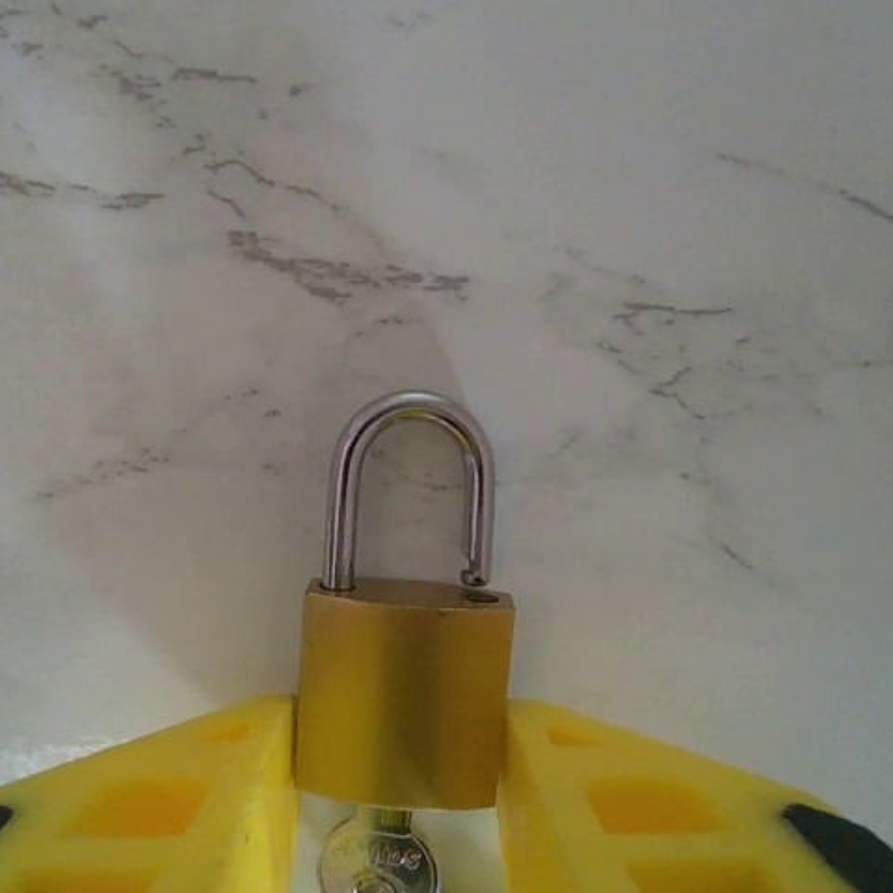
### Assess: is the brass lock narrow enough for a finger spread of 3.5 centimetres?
yes

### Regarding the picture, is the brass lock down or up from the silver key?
up

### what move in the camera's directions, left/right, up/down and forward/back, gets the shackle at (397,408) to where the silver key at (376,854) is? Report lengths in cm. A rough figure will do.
left 0 centimetres; down 6 centimetres; forward 0 centimetres

